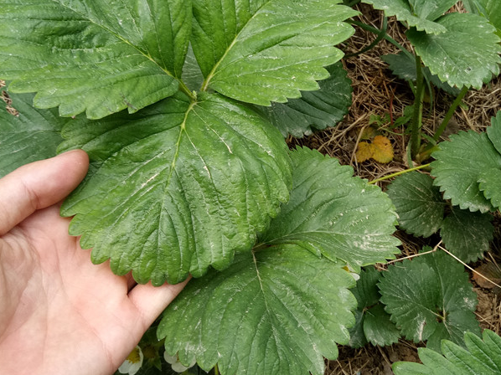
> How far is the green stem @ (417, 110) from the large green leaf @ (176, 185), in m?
0.213m
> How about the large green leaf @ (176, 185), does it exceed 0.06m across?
yes
